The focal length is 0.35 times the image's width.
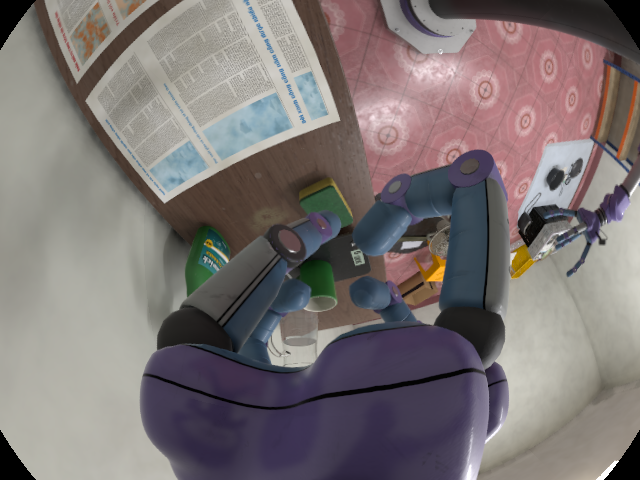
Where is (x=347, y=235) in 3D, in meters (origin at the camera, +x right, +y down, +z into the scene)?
(0.056, -0.009, 0.457)

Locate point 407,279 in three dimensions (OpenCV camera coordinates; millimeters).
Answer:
(948, 428, 2280)

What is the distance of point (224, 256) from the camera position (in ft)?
1.44

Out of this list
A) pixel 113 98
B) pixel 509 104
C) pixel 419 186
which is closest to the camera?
pixel 419 186

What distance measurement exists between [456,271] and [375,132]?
1.21 m

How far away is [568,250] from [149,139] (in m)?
4.24

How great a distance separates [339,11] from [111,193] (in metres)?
1.06

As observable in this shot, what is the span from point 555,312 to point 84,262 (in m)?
4.19

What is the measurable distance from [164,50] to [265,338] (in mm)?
373

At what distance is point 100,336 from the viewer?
197mm

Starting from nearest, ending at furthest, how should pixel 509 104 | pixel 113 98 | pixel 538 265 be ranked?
pixel 113 98, pixel 509 104, pixel 538 265

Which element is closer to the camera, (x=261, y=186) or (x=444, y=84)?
(x=261, y=186)

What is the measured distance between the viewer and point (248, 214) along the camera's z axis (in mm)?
414

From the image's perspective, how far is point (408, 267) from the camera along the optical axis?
2.11 metres

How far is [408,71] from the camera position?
822mm

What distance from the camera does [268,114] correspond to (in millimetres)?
278

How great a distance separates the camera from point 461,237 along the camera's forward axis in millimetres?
60

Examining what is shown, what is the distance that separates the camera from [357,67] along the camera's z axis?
817mm

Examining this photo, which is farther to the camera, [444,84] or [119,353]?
[444,84]

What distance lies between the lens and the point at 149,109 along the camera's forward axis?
9.08 inches

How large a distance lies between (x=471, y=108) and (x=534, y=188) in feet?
4.18

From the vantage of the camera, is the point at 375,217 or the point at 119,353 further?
the point at 119,353

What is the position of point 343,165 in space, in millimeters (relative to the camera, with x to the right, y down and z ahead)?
(39, -123, 354)
